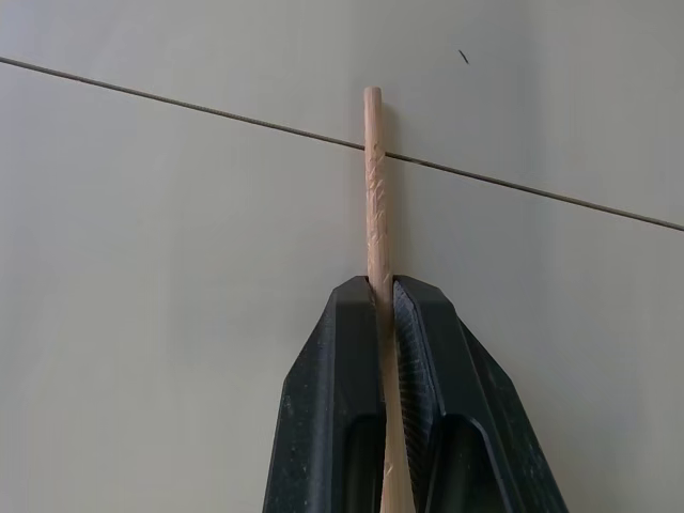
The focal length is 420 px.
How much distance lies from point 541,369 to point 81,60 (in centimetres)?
14.4

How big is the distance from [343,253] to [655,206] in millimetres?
91

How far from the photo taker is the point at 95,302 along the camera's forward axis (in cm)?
10.0

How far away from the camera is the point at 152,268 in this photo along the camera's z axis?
102mm

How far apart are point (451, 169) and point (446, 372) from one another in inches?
2.59

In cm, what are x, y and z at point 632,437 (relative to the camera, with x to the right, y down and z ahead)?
(7.4, 4.6, 10.7)

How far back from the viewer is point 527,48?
0.120m

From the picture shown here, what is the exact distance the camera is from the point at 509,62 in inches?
4.67

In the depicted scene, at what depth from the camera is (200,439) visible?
0.319 ft

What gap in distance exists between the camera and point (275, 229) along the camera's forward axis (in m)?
0.105

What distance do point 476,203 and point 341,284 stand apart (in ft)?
0.148

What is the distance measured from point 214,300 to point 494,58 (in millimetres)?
101

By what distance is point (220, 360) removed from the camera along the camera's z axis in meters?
0.100

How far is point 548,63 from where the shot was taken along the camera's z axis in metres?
0.120

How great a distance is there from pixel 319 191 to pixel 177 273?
0.040 meters

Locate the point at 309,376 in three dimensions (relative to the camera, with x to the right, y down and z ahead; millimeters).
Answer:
(-5, 19, 66)

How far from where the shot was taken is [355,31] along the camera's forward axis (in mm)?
116

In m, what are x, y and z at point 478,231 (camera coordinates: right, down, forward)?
(0.036, -0.007, 0.112)
